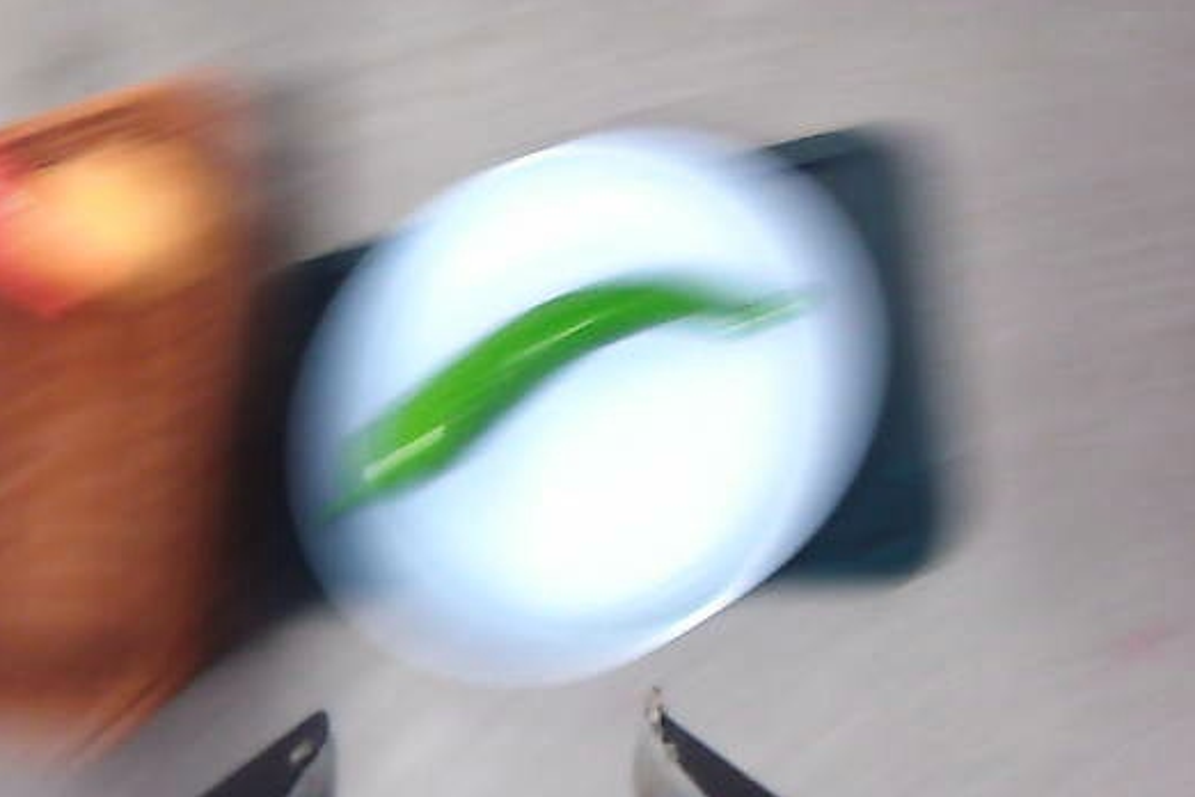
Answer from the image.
| estimated width of the plate located at (x=747, y=546) | 0.239 m |
